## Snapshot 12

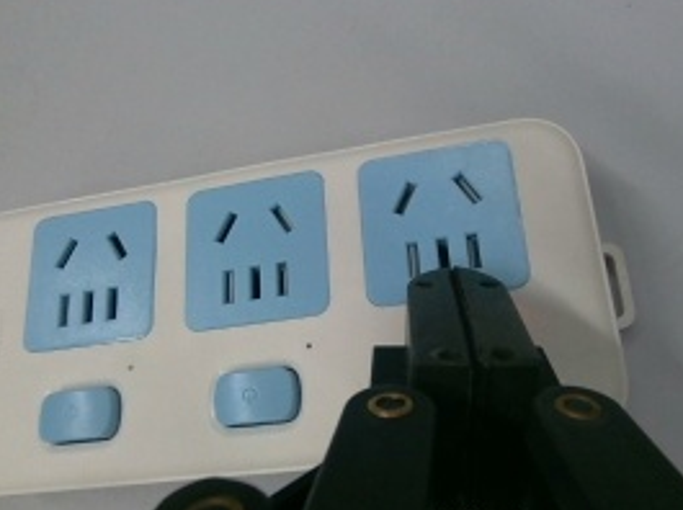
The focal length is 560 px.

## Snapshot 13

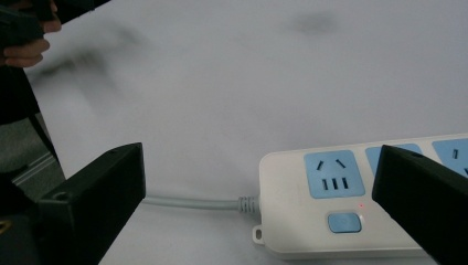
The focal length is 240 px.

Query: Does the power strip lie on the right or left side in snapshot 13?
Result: Right
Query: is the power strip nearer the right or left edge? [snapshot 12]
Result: Left
